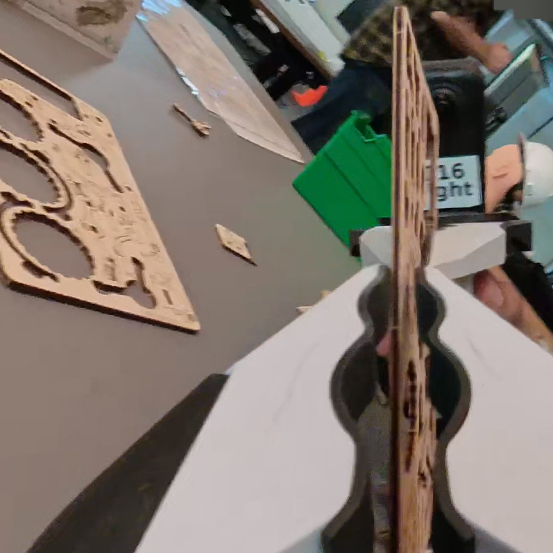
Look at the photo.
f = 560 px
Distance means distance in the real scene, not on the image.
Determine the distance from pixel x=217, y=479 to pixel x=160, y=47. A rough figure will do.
approximately 57 cm
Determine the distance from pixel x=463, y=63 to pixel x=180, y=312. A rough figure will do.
approximately 19 cm
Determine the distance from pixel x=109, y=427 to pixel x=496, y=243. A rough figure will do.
approximately 16 cm
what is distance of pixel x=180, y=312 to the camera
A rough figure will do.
approximately 28 cm
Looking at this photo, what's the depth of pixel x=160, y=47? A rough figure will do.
approximately 59 cm
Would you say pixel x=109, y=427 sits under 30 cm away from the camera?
yes
